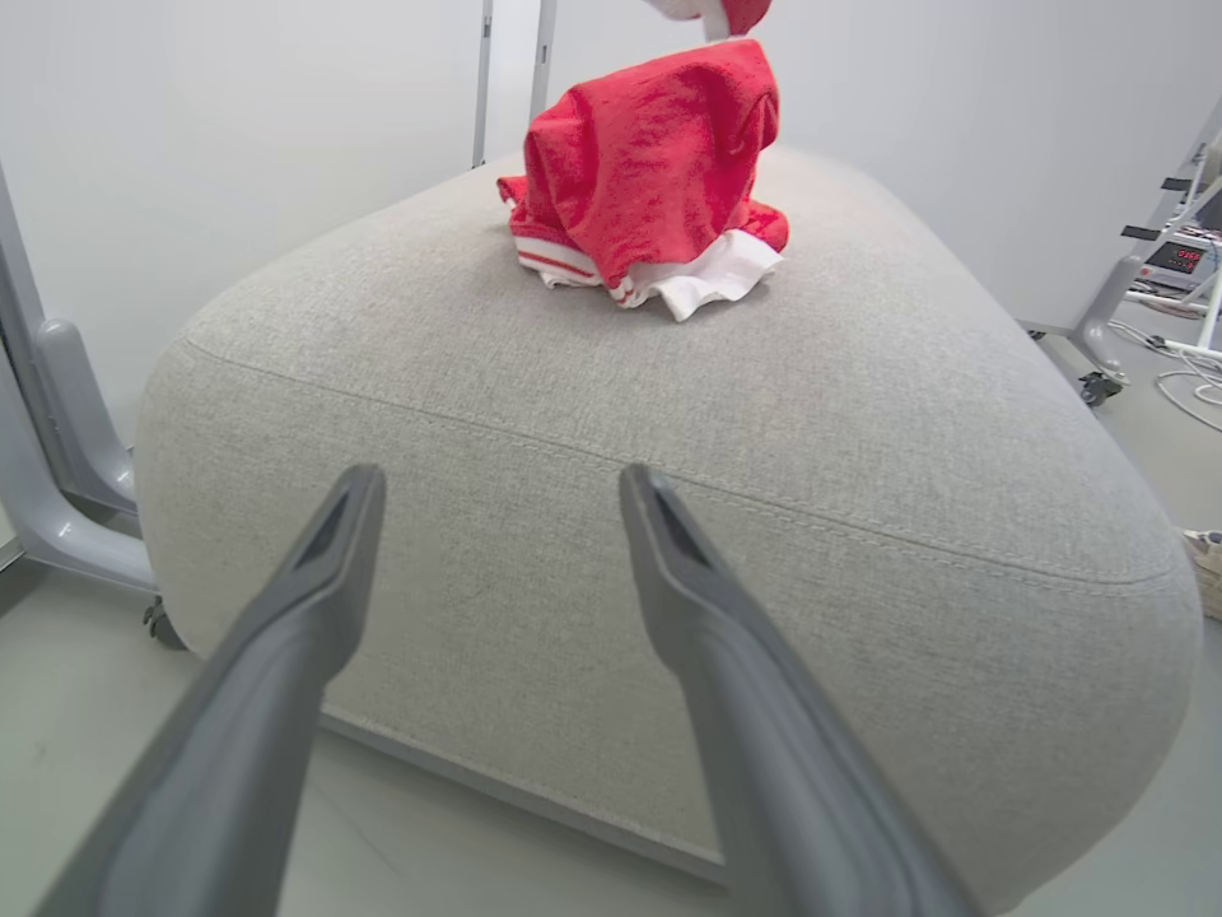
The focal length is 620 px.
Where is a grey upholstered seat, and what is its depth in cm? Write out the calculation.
Location: (600, 383)
Edge pixels: (209, 302), (1192, 685)
Apparent size = √((1192 − 209)² + (685 − 302)²) = 1055 px
Actual size ≈ 50.1 cm
Depth = focal length × actual size ÷ apparent size = 620 × 50.1 ÷ 1055 = 29.4 cm
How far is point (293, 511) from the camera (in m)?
0.307
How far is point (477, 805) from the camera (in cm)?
46.0
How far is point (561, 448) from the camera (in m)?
0.271
